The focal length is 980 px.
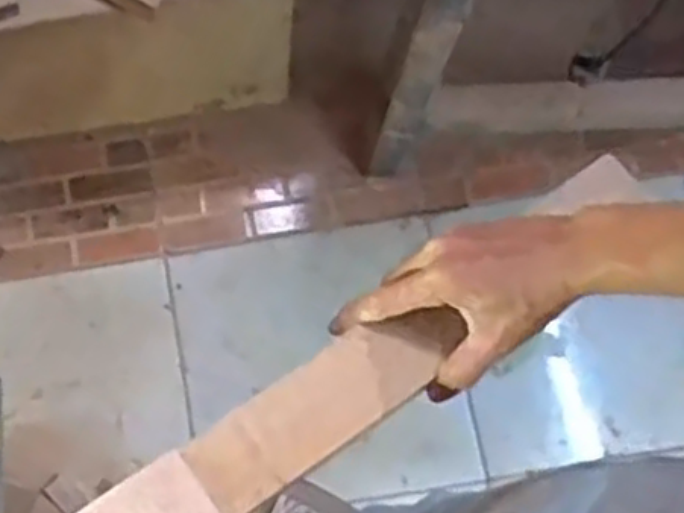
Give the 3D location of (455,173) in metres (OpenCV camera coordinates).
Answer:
(0.167, -0.125, 1.523)

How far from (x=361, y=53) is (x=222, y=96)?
9.72 inches

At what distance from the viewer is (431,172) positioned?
4.956 feet

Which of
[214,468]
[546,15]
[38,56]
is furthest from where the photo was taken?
[546,15]

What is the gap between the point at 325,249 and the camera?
4.708 ft

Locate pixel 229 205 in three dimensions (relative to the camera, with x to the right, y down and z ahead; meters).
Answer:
(-0.172, -0.078, 1.479)

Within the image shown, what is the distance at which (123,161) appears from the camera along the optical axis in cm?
145.0

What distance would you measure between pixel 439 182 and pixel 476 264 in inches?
34.85

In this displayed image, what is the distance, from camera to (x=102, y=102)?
1.40 metres

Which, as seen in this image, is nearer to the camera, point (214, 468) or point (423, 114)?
point (214, 468)

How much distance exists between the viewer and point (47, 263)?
140.5 centimetres

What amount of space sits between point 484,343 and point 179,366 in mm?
808

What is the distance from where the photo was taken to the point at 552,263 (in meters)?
0.63

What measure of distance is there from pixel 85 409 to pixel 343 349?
2.597 feet

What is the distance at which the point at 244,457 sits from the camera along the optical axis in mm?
607

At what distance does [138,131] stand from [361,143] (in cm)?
34.2

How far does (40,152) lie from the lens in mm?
1446

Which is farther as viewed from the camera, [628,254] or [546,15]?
[546,15]

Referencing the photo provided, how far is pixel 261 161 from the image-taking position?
149.9cm

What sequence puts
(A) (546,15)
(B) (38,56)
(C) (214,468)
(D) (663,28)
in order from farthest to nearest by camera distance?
(D) (663,28)
(A) (546,15)
(B) (38,56)
(C) (214,468)

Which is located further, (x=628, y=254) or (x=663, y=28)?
(x=663, y=28)

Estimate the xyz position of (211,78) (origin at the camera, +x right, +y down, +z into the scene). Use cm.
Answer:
(-19.2, -26.2, 142.5)

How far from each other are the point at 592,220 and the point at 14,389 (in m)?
0.95
